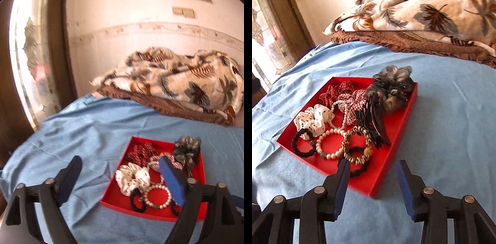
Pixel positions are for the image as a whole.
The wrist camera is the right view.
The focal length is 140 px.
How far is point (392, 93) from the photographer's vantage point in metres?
0.268

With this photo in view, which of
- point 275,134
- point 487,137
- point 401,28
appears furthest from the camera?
point 401,28

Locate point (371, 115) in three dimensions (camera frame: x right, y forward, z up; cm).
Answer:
(-0.5, 24.7, 1.1)

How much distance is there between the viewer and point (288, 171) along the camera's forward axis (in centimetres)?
23.3

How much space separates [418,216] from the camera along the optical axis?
61 mm

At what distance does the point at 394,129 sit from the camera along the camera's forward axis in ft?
0.828

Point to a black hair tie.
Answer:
(301, 143)

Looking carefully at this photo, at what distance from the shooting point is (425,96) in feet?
0.975

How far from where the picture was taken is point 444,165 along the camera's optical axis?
19.0 cm

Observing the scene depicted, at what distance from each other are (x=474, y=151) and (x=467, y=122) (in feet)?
0.210

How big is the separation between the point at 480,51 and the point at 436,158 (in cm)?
41.7

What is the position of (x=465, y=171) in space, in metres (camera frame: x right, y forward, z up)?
(0.140, 0.173, -0.075)

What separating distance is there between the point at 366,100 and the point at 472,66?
36.6 cm

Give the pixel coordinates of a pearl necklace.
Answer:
(344, 109)

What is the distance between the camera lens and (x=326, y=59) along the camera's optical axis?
0.577 metres

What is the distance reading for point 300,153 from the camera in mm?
226

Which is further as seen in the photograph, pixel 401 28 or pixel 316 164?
pixel 401 28

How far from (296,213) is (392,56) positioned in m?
0.510

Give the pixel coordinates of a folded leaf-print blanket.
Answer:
(433, 11)

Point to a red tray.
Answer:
[398,128]

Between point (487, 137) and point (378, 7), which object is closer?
point (487, 137)

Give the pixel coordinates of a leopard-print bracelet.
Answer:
(356,146)

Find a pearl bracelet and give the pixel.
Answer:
(332, 134)
